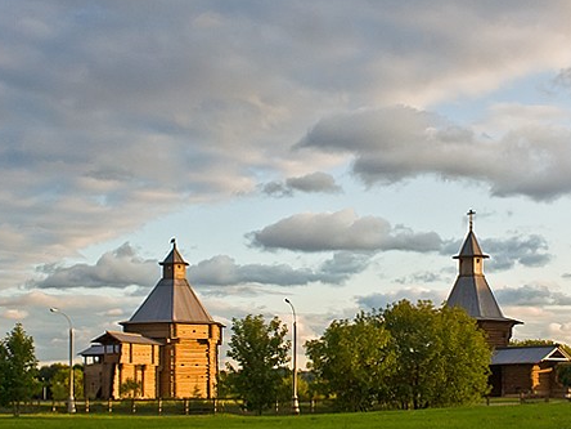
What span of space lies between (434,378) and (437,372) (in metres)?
0.50

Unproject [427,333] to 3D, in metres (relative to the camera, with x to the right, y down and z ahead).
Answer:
(10.54, 8.77, 75.26)

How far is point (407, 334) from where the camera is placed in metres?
75.8

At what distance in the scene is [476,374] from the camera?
7650cm

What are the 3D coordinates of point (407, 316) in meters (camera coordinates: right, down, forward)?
(9.14, 7.63, 76.38)

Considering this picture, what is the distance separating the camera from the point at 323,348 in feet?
246

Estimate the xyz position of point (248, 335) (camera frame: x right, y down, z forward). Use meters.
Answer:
(-2.68, 9.22, 78.84)

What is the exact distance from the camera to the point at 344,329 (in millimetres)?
74777

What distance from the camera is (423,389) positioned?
7521 cm

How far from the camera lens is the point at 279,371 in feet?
260

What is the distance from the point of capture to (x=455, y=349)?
7557 centimetres

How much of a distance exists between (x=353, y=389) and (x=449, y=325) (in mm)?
8706

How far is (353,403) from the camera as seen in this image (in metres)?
74.9

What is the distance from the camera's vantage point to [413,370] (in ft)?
247
